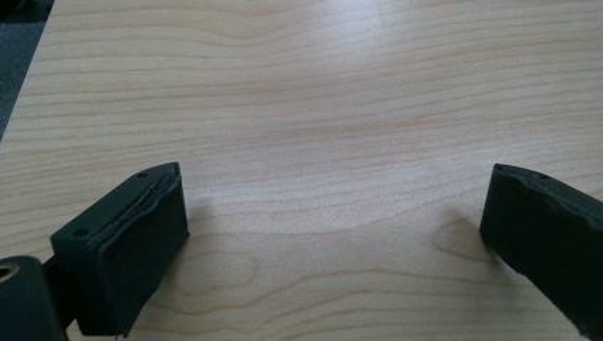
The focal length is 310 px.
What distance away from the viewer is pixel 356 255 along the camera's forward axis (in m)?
0.094

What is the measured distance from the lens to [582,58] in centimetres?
12.5

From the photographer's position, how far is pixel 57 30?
0.446ft

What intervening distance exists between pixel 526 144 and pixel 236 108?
10.6 centimetres

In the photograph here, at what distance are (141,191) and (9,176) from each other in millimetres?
74

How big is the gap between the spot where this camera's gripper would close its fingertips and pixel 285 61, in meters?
0.052

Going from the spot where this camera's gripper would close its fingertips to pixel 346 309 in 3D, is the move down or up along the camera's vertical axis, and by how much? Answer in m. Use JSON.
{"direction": "down", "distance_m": 0.037}

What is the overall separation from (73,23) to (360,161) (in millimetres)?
142

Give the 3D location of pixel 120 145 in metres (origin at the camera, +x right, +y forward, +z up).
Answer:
(-0.066, 0.111, 0.009)

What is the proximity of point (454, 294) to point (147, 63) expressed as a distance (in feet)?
0.461

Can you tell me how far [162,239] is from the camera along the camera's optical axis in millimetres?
76

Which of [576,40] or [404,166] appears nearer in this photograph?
[404,166]

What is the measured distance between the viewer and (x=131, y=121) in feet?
0.379

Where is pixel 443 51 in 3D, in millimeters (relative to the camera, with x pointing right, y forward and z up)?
(59, 128, 50)

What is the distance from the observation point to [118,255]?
0.200ft

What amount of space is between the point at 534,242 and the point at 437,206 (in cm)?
3.2

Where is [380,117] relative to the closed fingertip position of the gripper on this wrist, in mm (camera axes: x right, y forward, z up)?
(19, 3, 22)

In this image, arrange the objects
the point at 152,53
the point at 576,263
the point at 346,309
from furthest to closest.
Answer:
the point at 152,53 → the point at 346,309 → the point at 576,263

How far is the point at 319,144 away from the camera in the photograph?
0.362 feet

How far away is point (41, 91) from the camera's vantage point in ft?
0.400

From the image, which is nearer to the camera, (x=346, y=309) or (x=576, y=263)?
(x=576, y=263)

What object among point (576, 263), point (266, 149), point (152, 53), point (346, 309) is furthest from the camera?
point (152, 53)

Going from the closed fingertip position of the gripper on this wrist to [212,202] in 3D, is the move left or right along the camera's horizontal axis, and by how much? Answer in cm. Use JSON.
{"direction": "left", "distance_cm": 3.9}

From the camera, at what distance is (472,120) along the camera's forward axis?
4.48 inches

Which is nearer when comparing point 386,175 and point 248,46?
point 386,175

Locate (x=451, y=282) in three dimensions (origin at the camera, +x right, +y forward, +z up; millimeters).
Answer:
(44, 90, -33)

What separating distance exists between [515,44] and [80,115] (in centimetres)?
17.8
